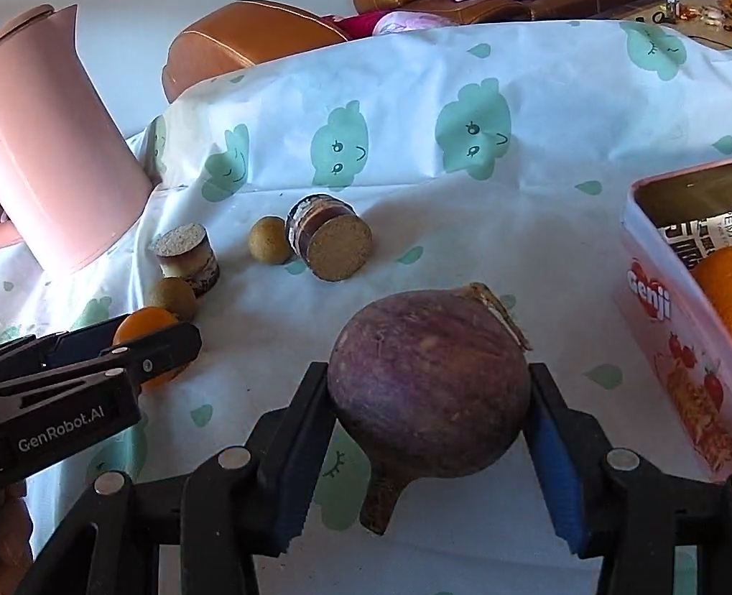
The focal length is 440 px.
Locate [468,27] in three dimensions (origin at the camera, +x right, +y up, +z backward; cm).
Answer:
(6.3, 17.7, -24.6)

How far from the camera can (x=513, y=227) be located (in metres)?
0.198

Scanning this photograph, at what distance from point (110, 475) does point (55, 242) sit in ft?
1.081

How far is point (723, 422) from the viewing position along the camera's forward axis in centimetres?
8.7

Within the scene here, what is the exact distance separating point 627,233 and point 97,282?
1.074 feet

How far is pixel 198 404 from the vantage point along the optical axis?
18.5 centimetres

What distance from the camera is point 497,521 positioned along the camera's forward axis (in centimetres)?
11.7

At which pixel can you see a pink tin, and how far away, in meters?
(672, 333), 0.112 meters

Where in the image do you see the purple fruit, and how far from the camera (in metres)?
(427, 394), 0.090 metres

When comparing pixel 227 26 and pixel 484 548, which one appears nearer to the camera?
pixel 484 548

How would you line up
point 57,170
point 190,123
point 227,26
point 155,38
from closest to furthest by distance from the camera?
point 57,170 → point 190,123 → point 227,26 → point 155,38

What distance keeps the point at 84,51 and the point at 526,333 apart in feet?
7.733

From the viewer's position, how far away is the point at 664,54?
0.177 metres

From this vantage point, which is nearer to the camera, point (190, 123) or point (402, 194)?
point (402, 194)

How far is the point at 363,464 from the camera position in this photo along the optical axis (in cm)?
14.5

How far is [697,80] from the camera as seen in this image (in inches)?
6.52

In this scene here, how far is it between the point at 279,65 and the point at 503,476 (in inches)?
12.77

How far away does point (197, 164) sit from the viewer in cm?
33.3

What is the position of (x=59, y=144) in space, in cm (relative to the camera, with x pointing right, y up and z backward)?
(-25.1, 11.3, -27.5)
